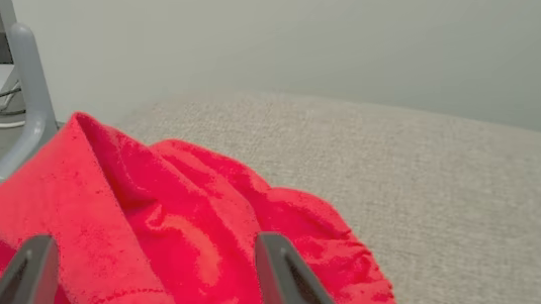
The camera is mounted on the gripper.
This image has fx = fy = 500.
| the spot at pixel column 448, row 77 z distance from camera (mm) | 615 |
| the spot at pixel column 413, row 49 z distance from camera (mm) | 606 |
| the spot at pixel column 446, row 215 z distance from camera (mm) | 253 |
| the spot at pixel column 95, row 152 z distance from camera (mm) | 161 |
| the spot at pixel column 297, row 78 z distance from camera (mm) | 654 |
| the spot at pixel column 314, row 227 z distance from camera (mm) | 202 |
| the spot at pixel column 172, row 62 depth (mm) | 681 |
